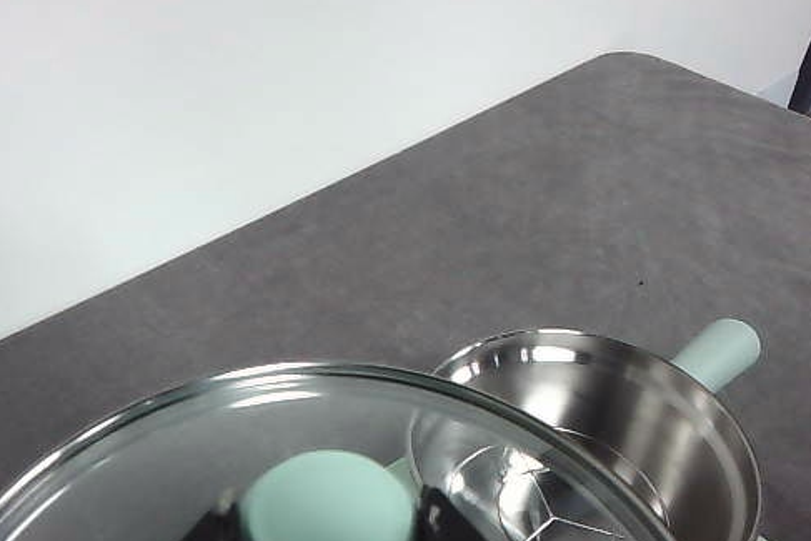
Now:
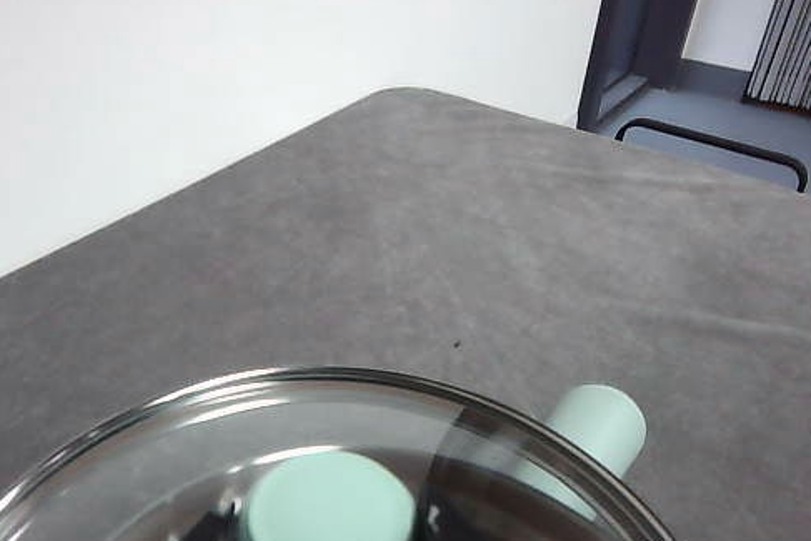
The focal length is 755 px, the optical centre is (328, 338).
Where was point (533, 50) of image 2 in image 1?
[759, 13]
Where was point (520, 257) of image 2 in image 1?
[705, 219]
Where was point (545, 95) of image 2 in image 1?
[765, 54]
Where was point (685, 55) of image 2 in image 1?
out of view
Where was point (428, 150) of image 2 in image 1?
[641, 116]
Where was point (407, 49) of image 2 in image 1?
[635, 17]
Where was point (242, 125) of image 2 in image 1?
[486, 85]
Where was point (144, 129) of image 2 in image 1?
[415, 89]
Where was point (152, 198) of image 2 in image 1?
[411, 142]
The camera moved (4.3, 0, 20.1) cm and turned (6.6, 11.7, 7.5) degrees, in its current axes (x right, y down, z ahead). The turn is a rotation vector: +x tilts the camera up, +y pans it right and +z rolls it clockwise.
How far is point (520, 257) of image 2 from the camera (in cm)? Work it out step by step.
Match in image 1: (705, 219)
Lens distortion: small
Without the rotation = (705, 219) rotated by (-6.6, -11.7, -7.5) degrees = (513, 278)
Parallax in y = 278 - 257 = 21 px
Pixels from centre = 278 - 338 = -60 px
Depth = (focal length × move down - pixels from centre × move ahead) / parallax = (755 × 0 - (-60) × 20.1) / 21 = (0 - (-1206)) / 21 = 1206 / 21 = 57.4 cm
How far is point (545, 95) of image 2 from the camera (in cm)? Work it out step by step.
Match in image 1: (765, 54)
Lens distortion: small
Without the rotation = (765, 54) rotated by (-6.6, -11.7, -7.5) degrees = (538, 130)
Parallax in y = 130 - 95 = 35 px
Pixels from centre = 130 - 338 = -208 px
Depth = (focal length × move down - pixels from centre × move ahead) / parallax = (755 × 0 - (-208) × 20.1) / 35 = (0 - (-4180.8)) / 35 = 4180.8 / 35 = 119.5 cm
